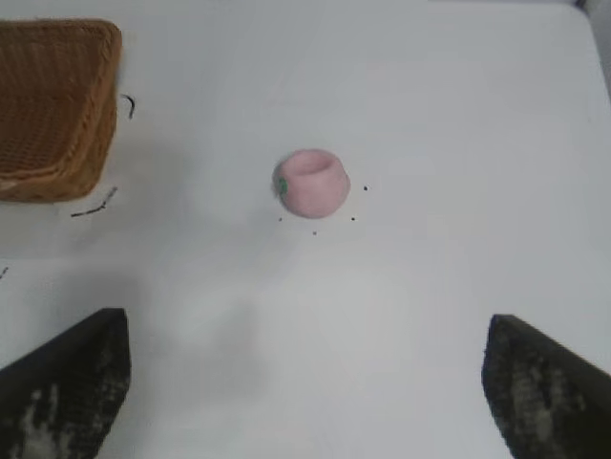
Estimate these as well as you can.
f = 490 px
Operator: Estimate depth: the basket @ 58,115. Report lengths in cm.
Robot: The camera is 49.3 centimetres from the basket @ 58,115.
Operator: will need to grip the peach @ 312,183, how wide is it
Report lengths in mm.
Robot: 64 millimetres
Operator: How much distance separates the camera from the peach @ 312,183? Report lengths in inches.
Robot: 15.8 inches, roughly.
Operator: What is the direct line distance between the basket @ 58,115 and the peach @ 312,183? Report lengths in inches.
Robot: It's about 11.0 inches.
